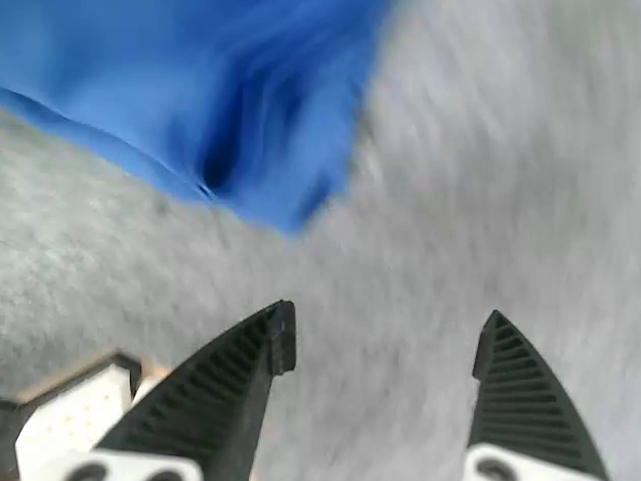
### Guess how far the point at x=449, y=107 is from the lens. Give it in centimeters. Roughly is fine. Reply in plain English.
The point at x=449, y=107 appears at a camera distance of 21 cm.

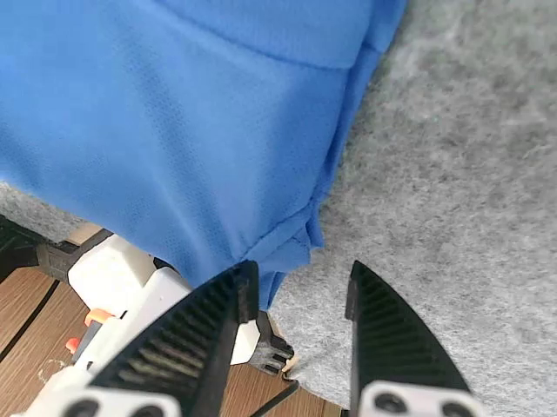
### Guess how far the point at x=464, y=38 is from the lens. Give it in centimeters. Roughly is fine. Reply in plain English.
The point at x=464, y=38 appears at a camera distance of 10 cm.

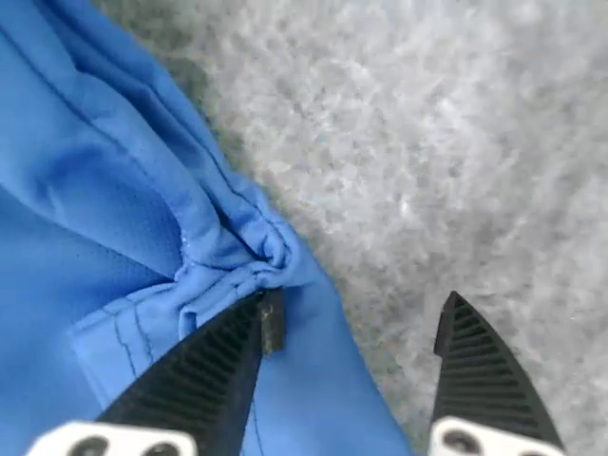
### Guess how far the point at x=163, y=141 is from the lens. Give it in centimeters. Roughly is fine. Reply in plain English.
The point at x=163, y=141 appears at a camera distance of 10 cm.

